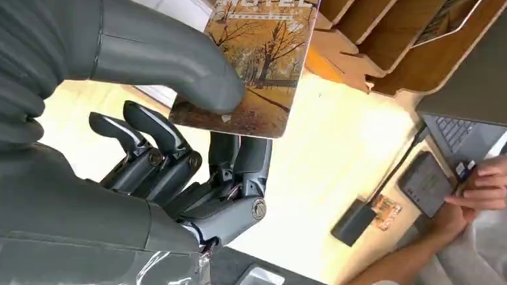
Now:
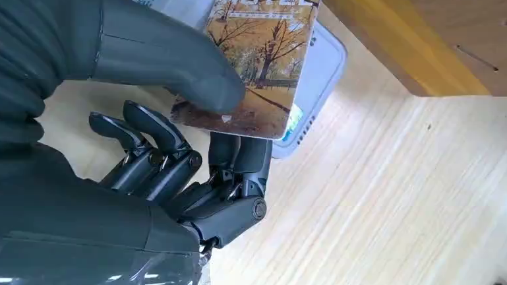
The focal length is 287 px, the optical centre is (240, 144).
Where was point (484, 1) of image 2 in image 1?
[331, 38]
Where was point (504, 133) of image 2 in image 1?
[381, 97]
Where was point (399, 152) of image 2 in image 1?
[301, 110]
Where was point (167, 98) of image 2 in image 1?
hidden
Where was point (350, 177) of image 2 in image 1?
hidden
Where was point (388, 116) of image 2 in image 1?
hidden
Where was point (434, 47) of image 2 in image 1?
[315, 49]
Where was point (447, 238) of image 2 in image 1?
[330, 170]
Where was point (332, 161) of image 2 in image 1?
hidden
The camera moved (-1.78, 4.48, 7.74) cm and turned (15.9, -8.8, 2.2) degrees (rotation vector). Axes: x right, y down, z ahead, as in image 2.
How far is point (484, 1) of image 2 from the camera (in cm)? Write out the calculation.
In image 1: (331, 38)
Lens distortion: small
With the camera's turn undone = (331, 38) rotated by (-15.9, 8.8, -2.2) degrees = (372, 114)
Disparity in y = 114 - 1 = 113 px
Pixels from centre = 114 - 144 = -30 px
Depth = (focal length * move down - pixels from centre * move ahead) / disparity = (287 * 4.48 - (-30) * 7.74) / 113 = (1285.76 - (-232.2)) / 113 = 1517.96 / 113 = 13.4 cm
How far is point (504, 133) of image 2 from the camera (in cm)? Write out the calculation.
In image 1: (381, 97)
Lens distortion: small
With the camera's turn undone = (381, 97) rotated by (-15.9, 8.8, -2.2) degrees = (438, 170)
Disparity in x = 438 - 504 = -66 px
Pixels from centre = 438 - 240 = 198 px
Depth = (focal length * move right - pixels from centre * move ahead) / disparity = (287 * (-1.78) - 198 * 7.74) / (-66) = (-510.86 - 1532.52) / (-66) = -2043.38 / (-66) = 31.0 cm
